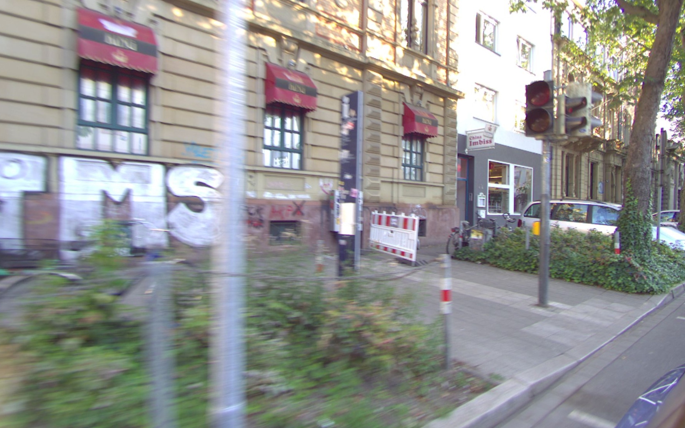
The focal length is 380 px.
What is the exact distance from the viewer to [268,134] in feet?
29.0

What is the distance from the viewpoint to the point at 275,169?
881cm

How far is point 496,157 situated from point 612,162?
14.1m

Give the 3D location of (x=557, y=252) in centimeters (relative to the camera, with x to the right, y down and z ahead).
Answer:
(446, 78, 788)

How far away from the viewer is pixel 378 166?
10782 mm

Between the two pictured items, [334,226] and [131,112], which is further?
[334,226]

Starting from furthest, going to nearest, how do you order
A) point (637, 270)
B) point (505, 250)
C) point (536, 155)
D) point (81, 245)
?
point (536, 155) > point (505, 250) > point (637, 270) > point (81, 245)

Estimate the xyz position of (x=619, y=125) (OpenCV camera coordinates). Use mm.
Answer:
(18763, -5777, 25583)

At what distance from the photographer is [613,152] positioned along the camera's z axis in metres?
24.1

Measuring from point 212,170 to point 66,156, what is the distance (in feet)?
8.11

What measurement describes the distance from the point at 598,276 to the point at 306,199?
6.28 meters

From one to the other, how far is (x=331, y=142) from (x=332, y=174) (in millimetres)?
778

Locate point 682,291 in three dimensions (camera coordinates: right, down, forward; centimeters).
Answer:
(615, 134, 686)

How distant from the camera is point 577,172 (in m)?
21.0

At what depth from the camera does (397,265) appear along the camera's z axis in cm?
828

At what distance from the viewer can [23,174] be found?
6043 mm

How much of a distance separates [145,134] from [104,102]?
2.72 feet

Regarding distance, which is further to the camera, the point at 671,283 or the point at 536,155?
the point at 536,155

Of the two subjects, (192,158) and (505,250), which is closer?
(192,158)

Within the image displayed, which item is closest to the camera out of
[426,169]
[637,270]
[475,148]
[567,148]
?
[637,270]

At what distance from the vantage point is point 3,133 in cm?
586

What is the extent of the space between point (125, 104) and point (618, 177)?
29.4 meters

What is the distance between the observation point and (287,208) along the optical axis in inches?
355
